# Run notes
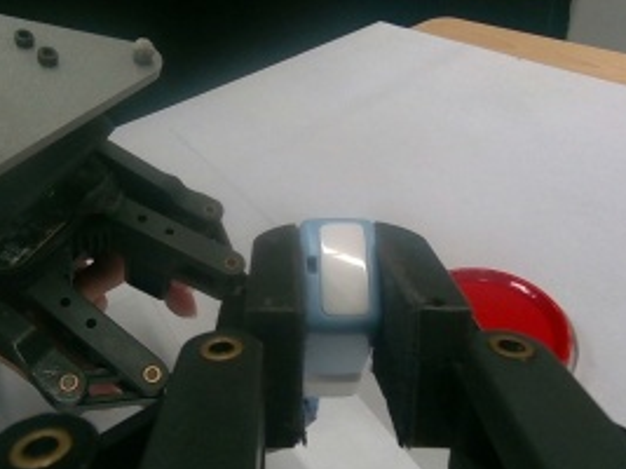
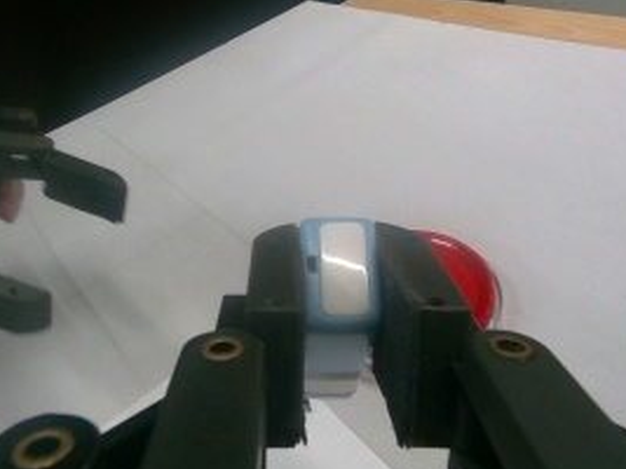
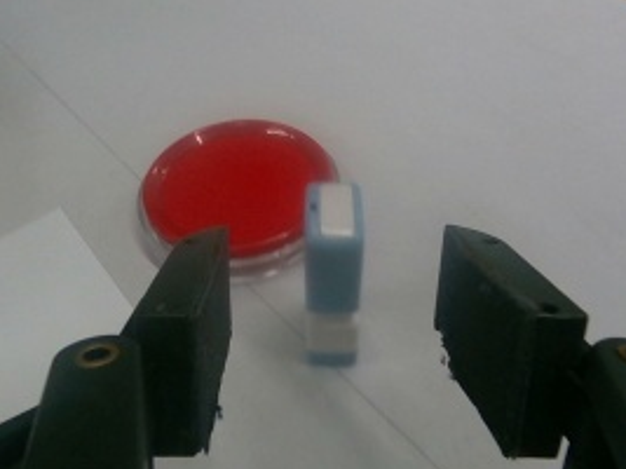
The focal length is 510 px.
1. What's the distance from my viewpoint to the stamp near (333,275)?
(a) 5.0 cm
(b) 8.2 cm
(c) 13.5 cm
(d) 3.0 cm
(c) 13.5 cm
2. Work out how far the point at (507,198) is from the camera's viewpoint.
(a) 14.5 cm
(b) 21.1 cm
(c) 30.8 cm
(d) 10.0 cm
(b) 21.1 cm
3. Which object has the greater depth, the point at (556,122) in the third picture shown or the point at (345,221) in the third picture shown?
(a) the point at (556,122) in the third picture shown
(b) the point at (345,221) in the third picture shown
(a) the point at (556,122) in the third picture shown
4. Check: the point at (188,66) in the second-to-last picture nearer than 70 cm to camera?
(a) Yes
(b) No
(a) Yes
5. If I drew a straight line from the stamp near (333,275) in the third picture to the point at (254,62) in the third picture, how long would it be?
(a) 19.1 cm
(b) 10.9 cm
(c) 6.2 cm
(a) 19.1 cm
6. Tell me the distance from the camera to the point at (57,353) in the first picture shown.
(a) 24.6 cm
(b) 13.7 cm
(b) 13.7 cm
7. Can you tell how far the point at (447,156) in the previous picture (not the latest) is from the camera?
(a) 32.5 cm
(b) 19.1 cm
(a) 32.5 cm
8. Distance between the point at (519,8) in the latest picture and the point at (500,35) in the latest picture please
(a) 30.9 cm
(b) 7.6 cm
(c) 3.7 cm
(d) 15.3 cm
(c) 3.7 cm
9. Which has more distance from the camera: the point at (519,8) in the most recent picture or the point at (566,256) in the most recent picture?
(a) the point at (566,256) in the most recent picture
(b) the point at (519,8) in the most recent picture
(b) the point at (519,8) in the most recent picture
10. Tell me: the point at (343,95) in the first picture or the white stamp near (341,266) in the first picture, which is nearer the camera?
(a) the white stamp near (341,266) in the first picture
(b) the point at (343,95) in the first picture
(a) the white stamp near (341,266) in the first picture
